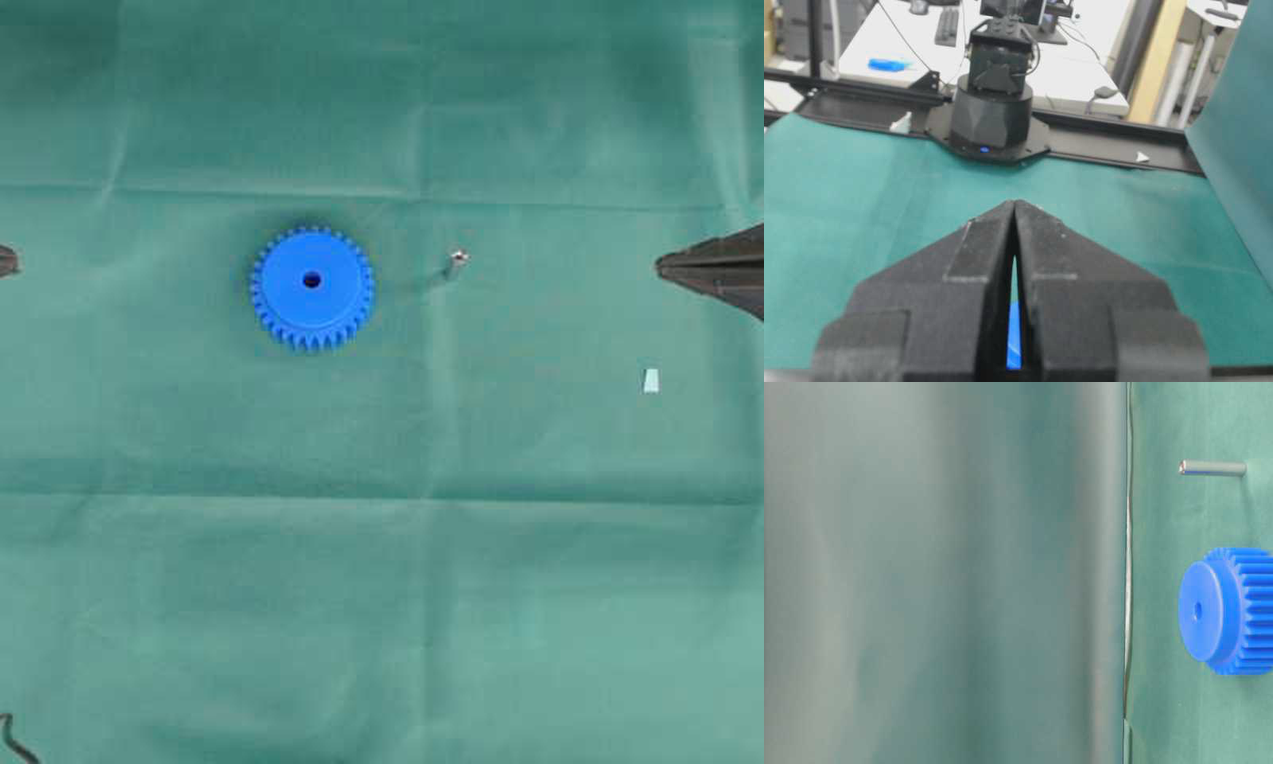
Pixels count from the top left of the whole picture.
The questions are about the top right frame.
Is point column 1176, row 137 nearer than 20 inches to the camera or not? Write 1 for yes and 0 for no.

0

